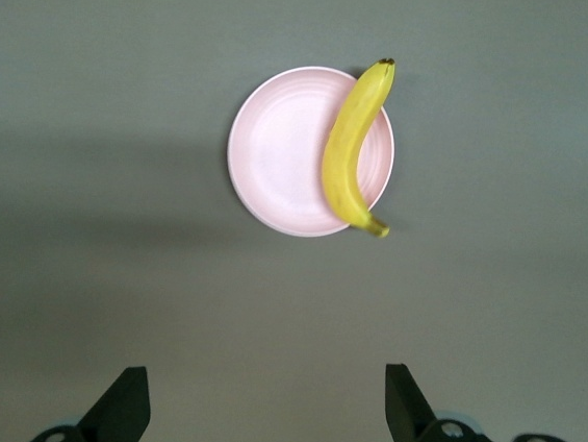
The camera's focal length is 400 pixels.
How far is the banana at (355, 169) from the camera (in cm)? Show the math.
True size: about 16.9 cm
Endpoints: (354, 226), (359, 77)
Size in pixels = sqrt((359 - 354)^2 + (226 - 77)^2) = 149 px
Depth = focal length * true size / size in pixels = 400 * 16.9 / 149 = 45.4 cm
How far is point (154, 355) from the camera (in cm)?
53.5
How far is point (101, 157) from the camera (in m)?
0.464
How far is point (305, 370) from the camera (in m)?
0.568
